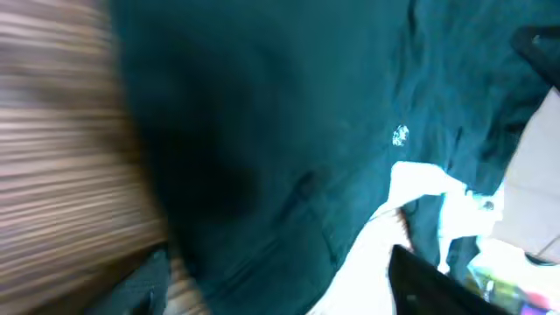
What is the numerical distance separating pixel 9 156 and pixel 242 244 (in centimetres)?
8.6

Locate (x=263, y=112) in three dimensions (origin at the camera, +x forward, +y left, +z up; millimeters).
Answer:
(124, 8, 20)

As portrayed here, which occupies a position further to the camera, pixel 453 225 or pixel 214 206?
pixel 453 225

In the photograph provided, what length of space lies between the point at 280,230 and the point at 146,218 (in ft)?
0.231

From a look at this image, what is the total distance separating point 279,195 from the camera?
142 mm

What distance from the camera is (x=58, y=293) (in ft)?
0.257

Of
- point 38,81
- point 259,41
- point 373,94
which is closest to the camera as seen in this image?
point 38,81

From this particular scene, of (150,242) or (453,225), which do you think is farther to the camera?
(453,225)

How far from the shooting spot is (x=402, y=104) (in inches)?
9.11

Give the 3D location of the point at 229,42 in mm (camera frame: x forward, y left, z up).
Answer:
(104, 19, 43)

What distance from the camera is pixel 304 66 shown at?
0.138 meters

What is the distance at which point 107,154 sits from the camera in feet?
0.267

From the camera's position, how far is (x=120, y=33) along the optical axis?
7.9 cm

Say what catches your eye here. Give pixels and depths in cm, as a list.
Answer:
- black cloth (289, 131): 13.8 cm

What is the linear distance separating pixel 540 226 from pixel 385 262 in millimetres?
561

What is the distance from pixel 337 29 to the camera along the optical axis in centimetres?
15.1

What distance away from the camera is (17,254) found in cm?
7.1

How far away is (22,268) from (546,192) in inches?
29.96
